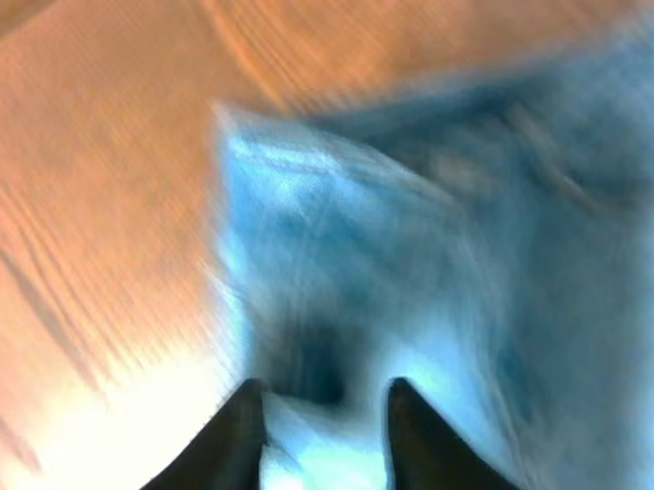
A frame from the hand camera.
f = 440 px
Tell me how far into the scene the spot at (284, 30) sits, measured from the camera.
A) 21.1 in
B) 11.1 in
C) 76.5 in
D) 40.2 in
B
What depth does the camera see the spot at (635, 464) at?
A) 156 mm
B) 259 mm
B
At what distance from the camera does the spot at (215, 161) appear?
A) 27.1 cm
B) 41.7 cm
A
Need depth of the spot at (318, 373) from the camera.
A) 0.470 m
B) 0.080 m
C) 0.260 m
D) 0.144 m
C
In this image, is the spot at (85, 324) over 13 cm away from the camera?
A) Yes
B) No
A
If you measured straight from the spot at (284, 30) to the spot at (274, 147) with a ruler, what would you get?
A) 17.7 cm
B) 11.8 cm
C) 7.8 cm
C
